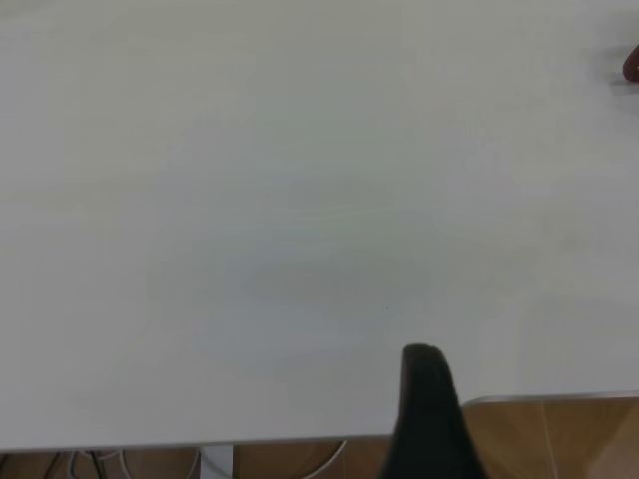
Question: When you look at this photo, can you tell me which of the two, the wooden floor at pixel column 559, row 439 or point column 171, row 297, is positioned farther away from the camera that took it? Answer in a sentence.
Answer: Checking the wooden floor at pixel column 559, row 439 against point column 171, row 297, the farther from the camera turns out to be the wooden floor at pixel column 559, row 439.

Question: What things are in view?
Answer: White tabletop, brown floor, cables, dark gripper part, dark red object

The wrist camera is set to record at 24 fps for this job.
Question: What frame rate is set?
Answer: 24 fps

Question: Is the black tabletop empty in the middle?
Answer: The tabletop is white, and its middle is empty.

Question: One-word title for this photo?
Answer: Tabletop

